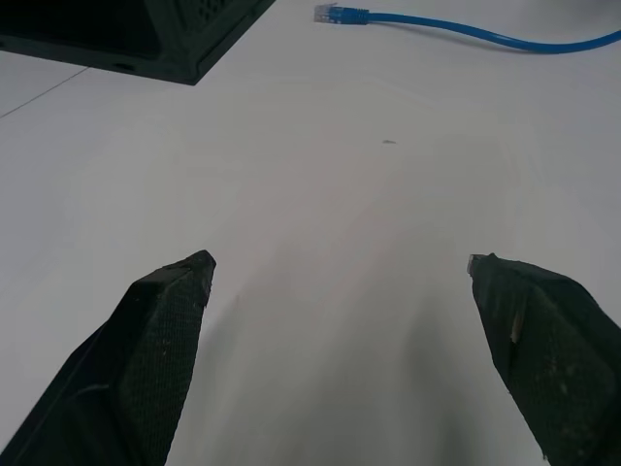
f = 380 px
Which is more close to camera, the point at column 370, row 155 or the point at column 175, row 408?
1. the point at column 370, row 155
2. the point at column 175, row 408
2.

Is the distance from the camera to the point at column 381, row 36 smaller than the distance from the camera to the point at column 128, row 364?
1. No
2. Yes
1.

If you measured from the camera, would the point at column 279, row 260 or the point at column 254, row 378 be closer?
1. the point at column 279, row 260
2. the point at column 254, row 378
2.

Guess how far the point at column 571, row 360 is from the lens.
1. 2.6 cm
2. 6.3 cm
3. 4.0 cm
2.

